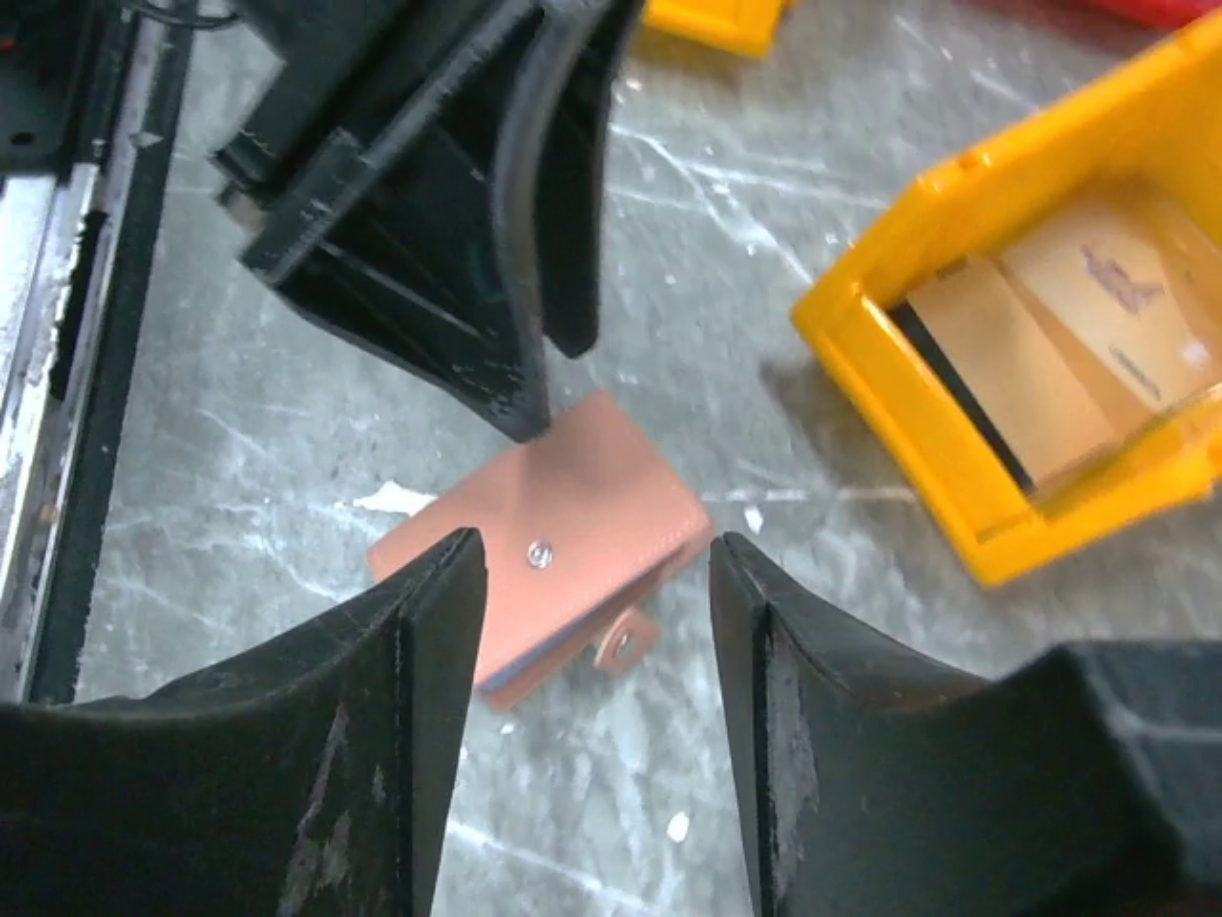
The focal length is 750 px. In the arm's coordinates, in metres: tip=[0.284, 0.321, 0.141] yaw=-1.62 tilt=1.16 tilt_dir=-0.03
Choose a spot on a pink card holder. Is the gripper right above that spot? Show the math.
Pink card holder: at (583, 514)
Spot straight below the gripper: (625, 584)
Error right in the picture ≈ -0.014 m
Error up in the picture ≈ 0.022 m
Picture right, in the arm's axes = (cos(yaw), sin(yaw)) = (cos(-1.62), sin(-1.62)) = (-0.049, -0.999)
Picture up, in the arm's axes = (-sin(yaw), cos(yaw)) = (0.999, -0.049)
Move = error right × picture right + error up × picture up = -0.014 × (-0.049, -0.999) + 0.022 × (0.999, -0.049) = (0.023, 0.013) m
New position = tip + move = (0.284, 0.321) + (0.023, 0.013) = (0.307, 0.334) m
Length of the move = √(0.023² + 0.013²) = 0.026 m
Lined up (within 0.02 m)? 0.026 ≥ 0.02, so no
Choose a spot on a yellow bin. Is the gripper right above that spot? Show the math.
Yellow bin: at (1142, 123)
Spot straight below the gripper: (625, 584)
Error right in the picture ≈ 0.185 m
Error up in the picture ≈ 0.164 m
Picture right, in the arm's axes = (cos(yaw), sin(yaw)) = (cos(-1.62), sin(-1.62)) = (-0.049, -0.999)
Picture up, in the arm's axes = (-sin(yaw), cos(yaw)) = (0.999, -0.049)
Move = error right × picture right + error up × picture up = 0.185 × (-0.049, -0.999) + 0.164 × (0.999, -0.049) = (0.155, -0.193) m
New position = tip + move = (0.284, 0.321) + (0.155, -0.193) = (0.439, 0.128) m
Length of the move = √(0.155² + (-0.193)²) = 0.248 m
Lined up (within 0.02 m)? 0.248 ≥ 0.02, so no
